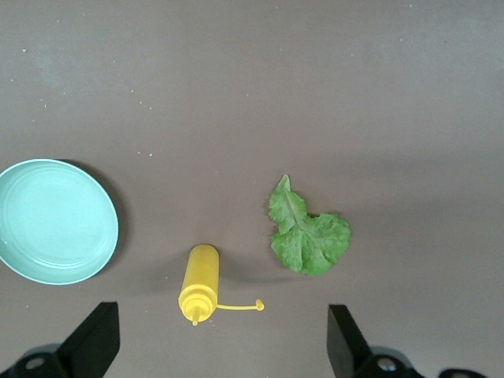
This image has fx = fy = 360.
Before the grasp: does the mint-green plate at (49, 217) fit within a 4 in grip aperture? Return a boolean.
False

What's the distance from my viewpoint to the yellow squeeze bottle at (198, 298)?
~16.9 in

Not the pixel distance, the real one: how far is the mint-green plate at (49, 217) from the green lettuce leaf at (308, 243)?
~16.0 in

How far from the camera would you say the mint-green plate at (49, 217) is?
~21.6 in

